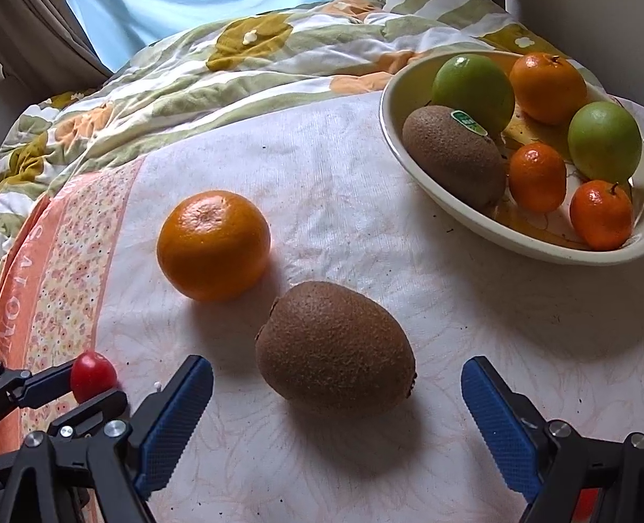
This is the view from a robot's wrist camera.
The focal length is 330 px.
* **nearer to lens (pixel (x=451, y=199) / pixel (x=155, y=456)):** pixel (x=155, y=456)
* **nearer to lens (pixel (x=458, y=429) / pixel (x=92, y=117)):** pixel (x=458, y=429)
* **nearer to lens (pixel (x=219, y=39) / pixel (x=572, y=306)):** pixel (x=572, y=306)
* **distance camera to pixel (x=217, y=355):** 6.1 in
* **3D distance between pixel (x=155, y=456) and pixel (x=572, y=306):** 7.2 in
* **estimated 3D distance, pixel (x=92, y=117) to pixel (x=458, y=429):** 43.1 in
